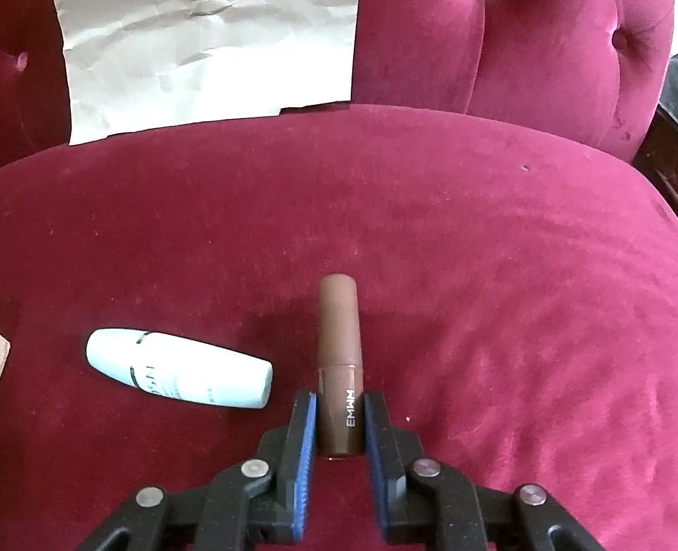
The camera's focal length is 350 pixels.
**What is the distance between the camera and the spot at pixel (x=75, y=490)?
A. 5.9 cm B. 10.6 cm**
B

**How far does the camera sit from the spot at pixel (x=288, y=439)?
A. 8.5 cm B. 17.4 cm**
A

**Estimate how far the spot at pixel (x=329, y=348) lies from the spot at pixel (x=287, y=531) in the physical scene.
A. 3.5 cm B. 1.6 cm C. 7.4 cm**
C

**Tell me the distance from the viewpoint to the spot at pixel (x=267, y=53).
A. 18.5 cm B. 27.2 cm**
B

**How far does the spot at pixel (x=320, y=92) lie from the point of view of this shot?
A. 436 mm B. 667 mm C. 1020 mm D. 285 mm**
D

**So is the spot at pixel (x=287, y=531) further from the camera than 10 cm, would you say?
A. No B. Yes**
A

